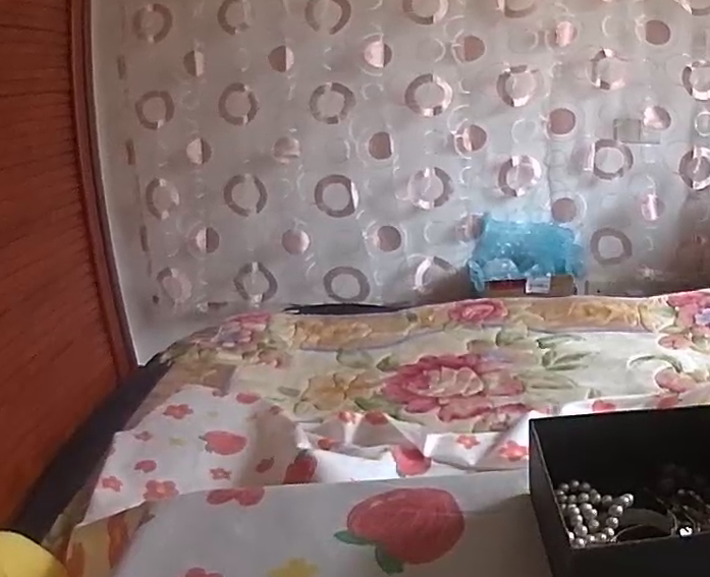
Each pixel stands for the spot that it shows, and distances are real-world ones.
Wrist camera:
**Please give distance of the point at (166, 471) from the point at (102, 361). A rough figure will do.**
About 48 cm.

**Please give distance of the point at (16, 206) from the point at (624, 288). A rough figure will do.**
About 193 cm.

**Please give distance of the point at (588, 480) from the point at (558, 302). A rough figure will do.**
About 114 cm.

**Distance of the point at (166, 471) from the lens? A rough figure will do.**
About 89 cm.

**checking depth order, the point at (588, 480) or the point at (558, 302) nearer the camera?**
The point at (588, 480).

